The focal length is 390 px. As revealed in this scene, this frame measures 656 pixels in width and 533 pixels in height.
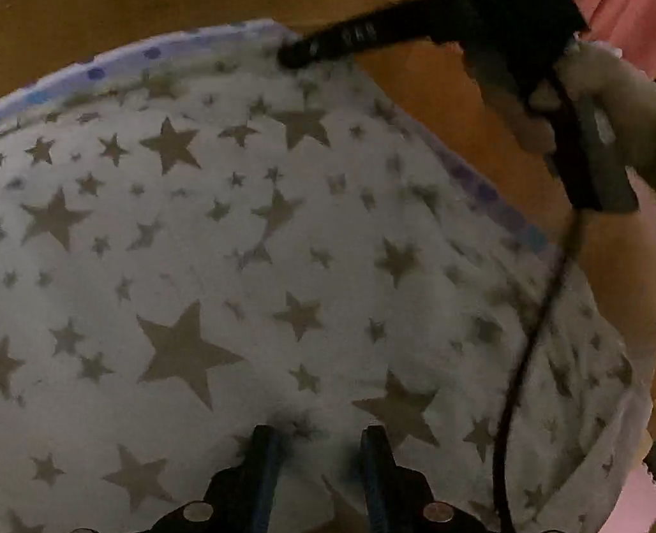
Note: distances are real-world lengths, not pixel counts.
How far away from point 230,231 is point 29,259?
0.267ft

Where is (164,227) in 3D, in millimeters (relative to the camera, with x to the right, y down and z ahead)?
(-61, -16, 138)

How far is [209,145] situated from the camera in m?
0.17

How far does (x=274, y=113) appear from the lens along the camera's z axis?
7.36 inches

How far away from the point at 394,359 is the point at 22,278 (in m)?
0.14

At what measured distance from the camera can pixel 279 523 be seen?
96mm

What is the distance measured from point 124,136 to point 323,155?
0.10 metres

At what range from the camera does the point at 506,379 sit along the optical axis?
0.14 metres

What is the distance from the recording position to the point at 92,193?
5.56 inches

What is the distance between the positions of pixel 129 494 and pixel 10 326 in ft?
0.24

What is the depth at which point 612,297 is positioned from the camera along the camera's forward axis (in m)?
0.23

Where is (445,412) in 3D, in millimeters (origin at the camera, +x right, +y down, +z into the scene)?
(42, 51, 128)

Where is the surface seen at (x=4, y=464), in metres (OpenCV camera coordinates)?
(-0.103, 0.056, 0.079)

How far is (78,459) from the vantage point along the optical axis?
0.292 feet

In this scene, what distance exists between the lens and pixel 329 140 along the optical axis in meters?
0.18

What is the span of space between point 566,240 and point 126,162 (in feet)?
0.90

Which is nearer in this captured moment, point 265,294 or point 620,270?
point 265,294

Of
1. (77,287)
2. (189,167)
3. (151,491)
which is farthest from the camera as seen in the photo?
(189,167)

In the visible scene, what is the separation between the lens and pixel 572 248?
24.2 centimetres

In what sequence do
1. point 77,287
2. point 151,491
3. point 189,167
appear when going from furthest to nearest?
point 189,167 > point 77,287 > point 151,491

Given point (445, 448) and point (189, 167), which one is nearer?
point (445, 448)

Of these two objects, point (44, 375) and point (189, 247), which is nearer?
point (44, 375)

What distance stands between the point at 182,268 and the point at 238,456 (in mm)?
67
